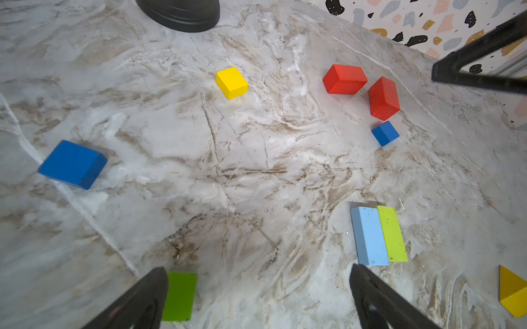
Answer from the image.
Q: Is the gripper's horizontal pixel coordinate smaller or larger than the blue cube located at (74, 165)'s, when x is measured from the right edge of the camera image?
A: Smaller.
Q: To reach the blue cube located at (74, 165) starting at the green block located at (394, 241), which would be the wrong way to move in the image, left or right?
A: Right.
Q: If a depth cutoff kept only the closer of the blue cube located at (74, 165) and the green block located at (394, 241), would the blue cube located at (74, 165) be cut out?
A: No.
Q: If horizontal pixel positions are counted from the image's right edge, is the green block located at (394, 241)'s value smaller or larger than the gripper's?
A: Smaller.
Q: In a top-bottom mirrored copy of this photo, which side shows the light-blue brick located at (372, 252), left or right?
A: Right.
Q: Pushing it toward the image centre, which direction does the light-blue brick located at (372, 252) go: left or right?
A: Left.
